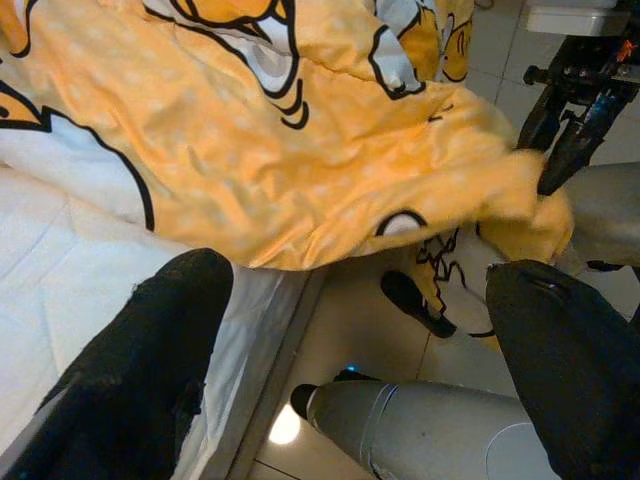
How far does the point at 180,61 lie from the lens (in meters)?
0.330

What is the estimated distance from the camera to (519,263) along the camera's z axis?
3.61 inches

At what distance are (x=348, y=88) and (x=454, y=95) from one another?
0.100 metres

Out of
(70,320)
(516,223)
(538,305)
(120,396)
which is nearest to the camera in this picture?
(120,396)

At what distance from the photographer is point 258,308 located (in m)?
0.369

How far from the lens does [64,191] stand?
0.311 metres

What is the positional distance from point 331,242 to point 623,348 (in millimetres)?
277

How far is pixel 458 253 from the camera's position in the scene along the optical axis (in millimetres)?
430

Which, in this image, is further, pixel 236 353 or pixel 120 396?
pixel 236 353

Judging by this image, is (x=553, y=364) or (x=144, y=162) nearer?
(x=553, y=364)

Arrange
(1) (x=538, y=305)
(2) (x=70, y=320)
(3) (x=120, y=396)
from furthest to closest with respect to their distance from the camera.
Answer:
(2) (x=70, y=320)
(1) (x=538, y=305)
(3) (x=120, y=396)

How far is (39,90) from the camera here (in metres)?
0.310

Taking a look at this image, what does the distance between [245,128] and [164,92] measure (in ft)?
0.223

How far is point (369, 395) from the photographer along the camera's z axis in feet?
1.208

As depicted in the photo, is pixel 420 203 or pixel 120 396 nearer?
pixel 120 396

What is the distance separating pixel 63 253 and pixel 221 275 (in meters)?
0.259

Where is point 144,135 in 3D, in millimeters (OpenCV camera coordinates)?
(-138, -84, 314)

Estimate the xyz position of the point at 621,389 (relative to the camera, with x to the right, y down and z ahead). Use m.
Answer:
(0.045, 0.022, 0.062)

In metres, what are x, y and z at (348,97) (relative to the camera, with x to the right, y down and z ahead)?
(0.022, -0.132, 0.367)

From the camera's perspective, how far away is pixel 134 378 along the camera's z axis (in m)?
0.061

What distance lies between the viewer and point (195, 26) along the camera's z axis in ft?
1.128

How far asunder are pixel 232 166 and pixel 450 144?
0.196 metres

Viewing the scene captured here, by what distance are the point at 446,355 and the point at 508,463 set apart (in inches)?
25.77
